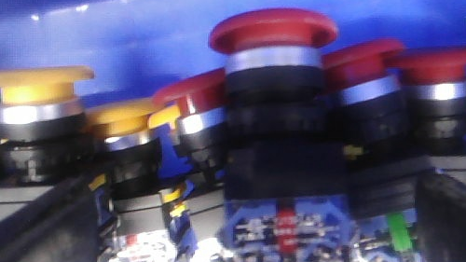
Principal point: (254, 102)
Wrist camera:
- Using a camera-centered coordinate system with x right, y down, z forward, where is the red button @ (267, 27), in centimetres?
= 0.3, -2.0, 12.5
